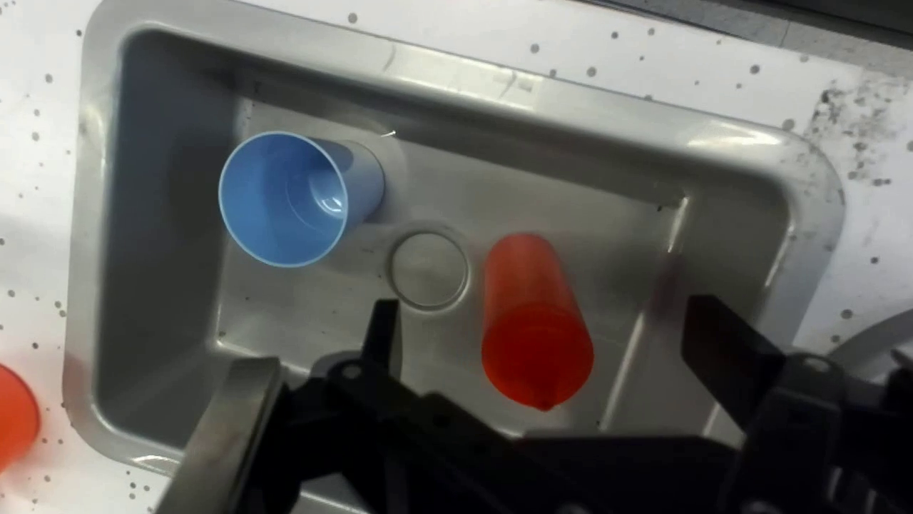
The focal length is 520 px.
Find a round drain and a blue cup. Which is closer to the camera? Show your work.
Round drain: pixel (430, 270), depth ≈ 24.6 cm
Blue cup: pixel (299, 200), depth ≈ 22.3 cm
Comparison: 22.3 < 24.6
Closer: blue cup
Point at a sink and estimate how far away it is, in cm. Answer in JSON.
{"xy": [463, 75], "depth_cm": 16.5}
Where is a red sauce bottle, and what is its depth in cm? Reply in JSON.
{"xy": [534, 321], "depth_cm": 14.7}
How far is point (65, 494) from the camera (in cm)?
23.5
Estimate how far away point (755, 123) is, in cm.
15.0
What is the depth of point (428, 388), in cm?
25.7
